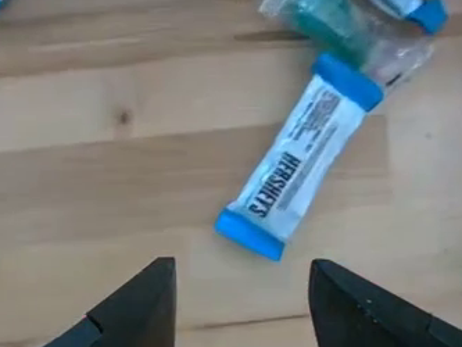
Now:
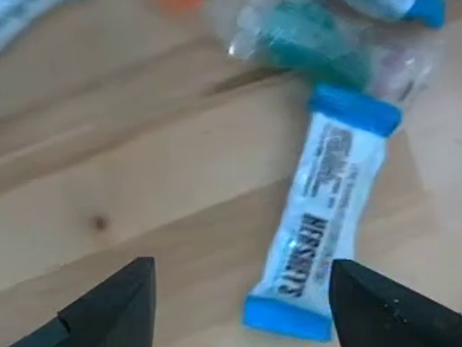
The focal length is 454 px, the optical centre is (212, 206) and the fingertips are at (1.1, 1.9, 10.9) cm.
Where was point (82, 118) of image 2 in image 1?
[132, 32]
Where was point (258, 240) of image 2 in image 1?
[242, 168]
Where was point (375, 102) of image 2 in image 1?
[366, 79]
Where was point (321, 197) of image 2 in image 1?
[301, 142]
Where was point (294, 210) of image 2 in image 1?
[278, 147]
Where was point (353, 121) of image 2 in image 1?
[343, 89]
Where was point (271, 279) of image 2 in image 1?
[245, 199]
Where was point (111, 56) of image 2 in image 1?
out of view
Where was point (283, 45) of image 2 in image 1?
[304, 14]
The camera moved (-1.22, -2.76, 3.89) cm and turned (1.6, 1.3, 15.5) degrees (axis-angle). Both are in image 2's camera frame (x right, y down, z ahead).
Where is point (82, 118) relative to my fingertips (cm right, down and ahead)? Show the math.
Match in image 1: (132, 32)
Lens distortion: small
Corrected for the turn = (132, 32) rotated by (-1.6, -1.3, -15.5) degrees = (80, 74)
Disparity in y = 74 - 118 = -44 px
Pixels from centre = 74 - 206 = -132 px
Depth = (focal length · move down - pixels from centre · move ahead) / disparity = (454 · (-2.76) - (-132) · 3.89) / (-44) = (-1253.04 - (-513.48)) / (-44) = -739.56 / (-44) = 16.8 cm
Right of the camera = (x - centre x) · depth / focal length = (82 - 212) · 16.8 / 454 = -4.8 cm
Down from the camera = (y - centre y) · depth / focal length = (118 - 206) · 16.8 / 454 = -3.3 cm
Offset = (right, down, depth) - fingertips = (-4.8, -3.3, 16.8) - (1.1, 1.9, 10.9) = (-5.9, -5.2, 5.9) cm
Between the fingers? no
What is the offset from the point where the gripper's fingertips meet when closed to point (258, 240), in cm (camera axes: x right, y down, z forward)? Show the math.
Match in image 1: (242, 168)
Lens distortion: small
Corrected for the turn = (242, 168) rotated by (-1.6, -1.3, -15.5) degrees = (222, 175)
Disparity in y = 175 - 240 = -65 px
Pixels from centre = 175 - 206 = -31 px
Depth = (focal length · move down - pixels from centre · move ahead) / disparity = (454 · (-2.76) - (-31) · 3.89) / (-65) = (-1253.04 - (-120.59)) / (-65) = -1132.45 / (-65) = 17.4 cm
Right of the camera = (x - centre x) · depth / focal length = (258 - 212) · 17.4 / 454 = 1.8 cm
Down from the camera = (y - centre y) · depth / focal length = (240 - 206) · 17.4 / 454 = 1.3 cm
Offset = (right, down, depth) - fingertips = (1.8, 1.3, 17.4) - (1.1, 1.9, 10.9) = (0.7, -0.6, 6.5) cm
Between the fingers? no
